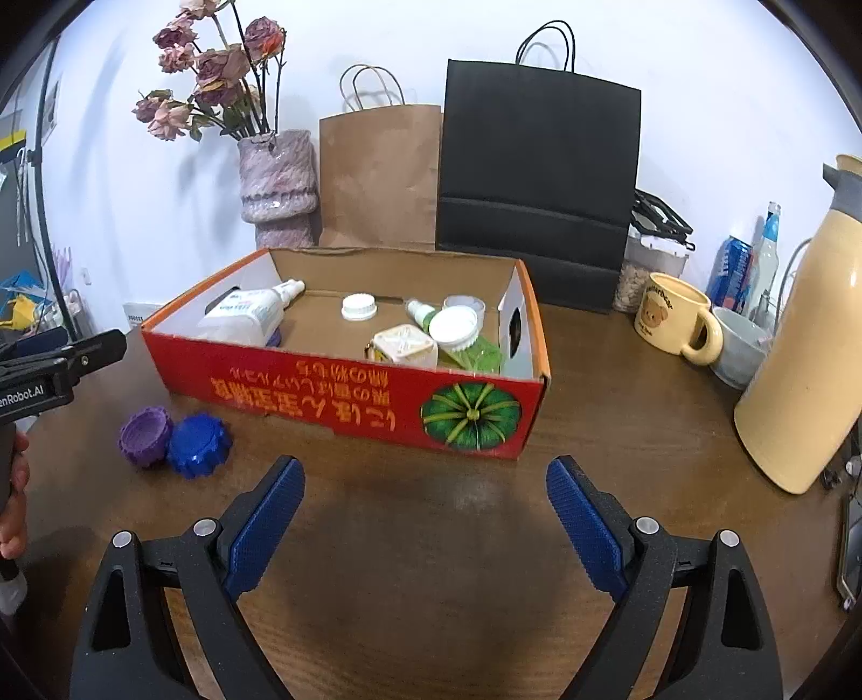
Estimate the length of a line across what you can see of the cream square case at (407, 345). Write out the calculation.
Physical size ≈ 5.4 cm
Opposite edges: (371, 341), (438, 349)
Apparent size = sqrt((438 - 371)^2 + (349 - 341)^2) = 67 px
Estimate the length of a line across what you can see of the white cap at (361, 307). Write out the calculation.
Physical size ≈ 4.0 cm
Opposite edges: (341, 307), (377, 307)
Apparent size = 377 - 341 = 36 px
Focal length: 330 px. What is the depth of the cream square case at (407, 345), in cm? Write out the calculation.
Depth = focal length * physical size / apparent size = 330 * 5.4 / 67 = 26.6 cm
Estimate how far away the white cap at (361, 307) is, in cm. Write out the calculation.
Depth = focal length * physical size / apparent size = 330 * 4.0 / 36 = 36.7 cm
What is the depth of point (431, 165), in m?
0.402
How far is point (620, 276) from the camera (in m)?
0.387
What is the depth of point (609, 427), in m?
0.233
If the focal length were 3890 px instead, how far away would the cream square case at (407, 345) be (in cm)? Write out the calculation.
Depth = focal length * physical size / apparent size = 3890 * 5.4 / 67 = 313.5 cm
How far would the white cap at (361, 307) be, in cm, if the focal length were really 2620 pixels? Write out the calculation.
Depth = focal length * physical size / apparent size = 2620 * 4.0 / 36 = 291.1 cm
